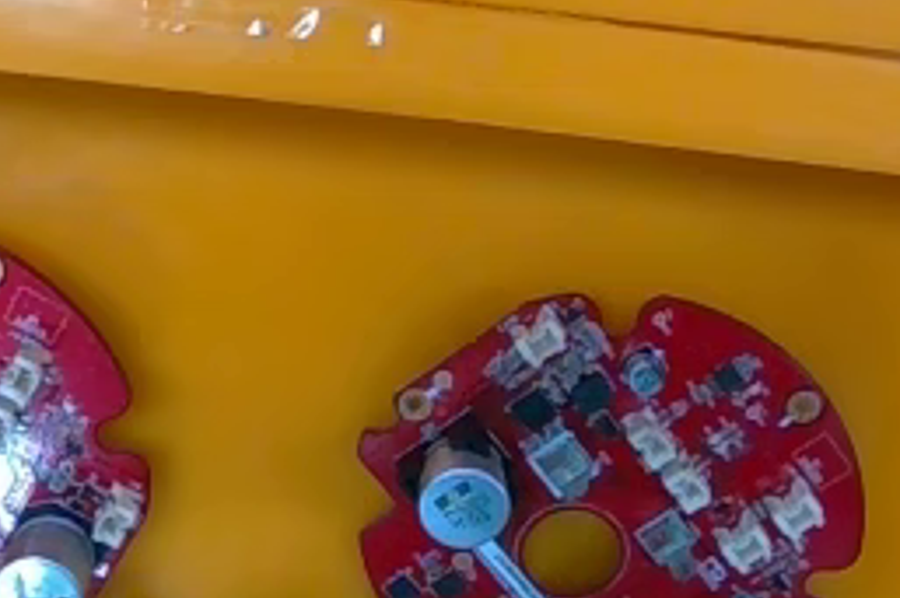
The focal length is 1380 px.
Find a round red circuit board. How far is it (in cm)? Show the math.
Location: (712, 470)
Edges: (378, 589), (846, 433)
Span in the image = √((846 − 378)² + (589 − 433)²) = 493 px
Physical span ≈ 9.0 cm
Depth = focal length × physical span / span in the image = 1380 × 9.0 / 493 = 25.2 cm
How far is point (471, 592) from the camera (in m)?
0.263
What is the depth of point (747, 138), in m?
0.182
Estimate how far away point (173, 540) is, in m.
0.262
